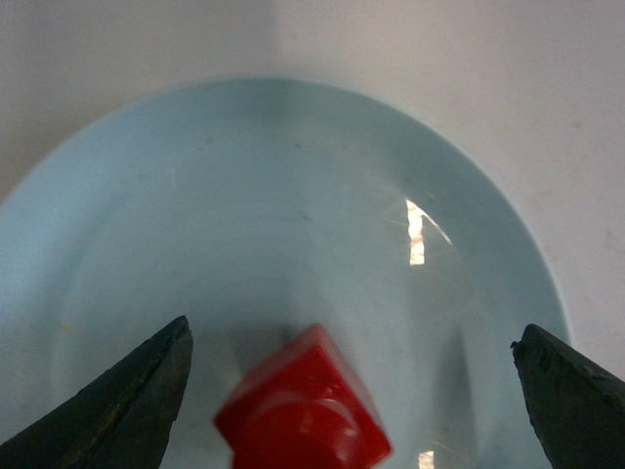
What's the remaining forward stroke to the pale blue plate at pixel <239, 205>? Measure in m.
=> Roughly 0.046 meters ahead of the tips.
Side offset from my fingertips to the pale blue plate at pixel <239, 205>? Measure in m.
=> 0.037 meters to the left, approximately.
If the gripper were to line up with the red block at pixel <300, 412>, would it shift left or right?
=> Hmm, left.
